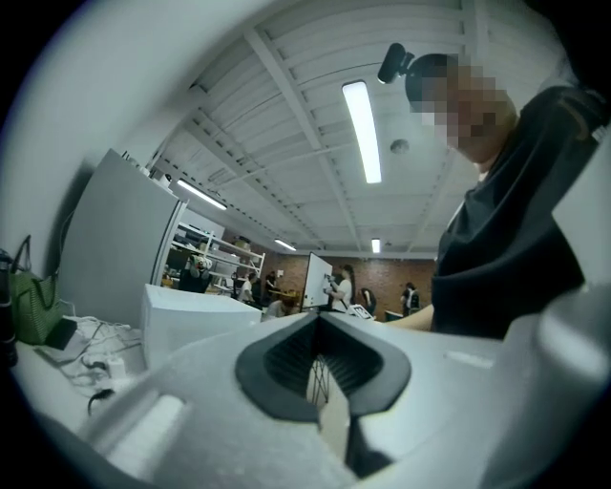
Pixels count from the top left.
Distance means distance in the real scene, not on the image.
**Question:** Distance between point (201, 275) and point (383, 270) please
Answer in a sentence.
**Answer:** The distance separating point (201, 275) and point (383, 270) is roughly 4.62 meters.

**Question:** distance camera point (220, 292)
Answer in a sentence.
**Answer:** The depth of point (220, 292) is 2.68 meters.

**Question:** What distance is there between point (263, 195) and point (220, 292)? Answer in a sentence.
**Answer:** Taking depth into account, point (263, 195) and point (220, 292) are 2.22 meters apart.

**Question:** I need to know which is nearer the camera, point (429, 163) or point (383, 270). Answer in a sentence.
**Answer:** The nearer to the camera, of point (429, 163) and point (383, 270), is point (429, 163).

